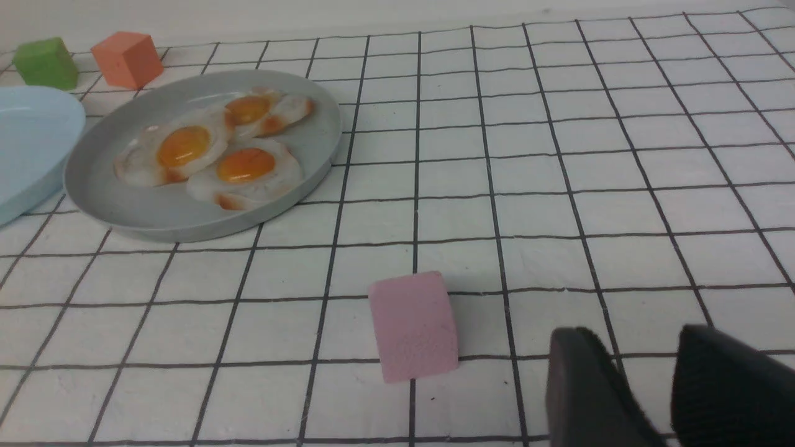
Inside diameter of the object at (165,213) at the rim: 17.5 centimeters
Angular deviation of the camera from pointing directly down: 47°
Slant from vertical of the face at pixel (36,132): 89°
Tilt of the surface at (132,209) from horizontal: 3°
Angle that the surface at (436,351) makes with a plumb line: 1°
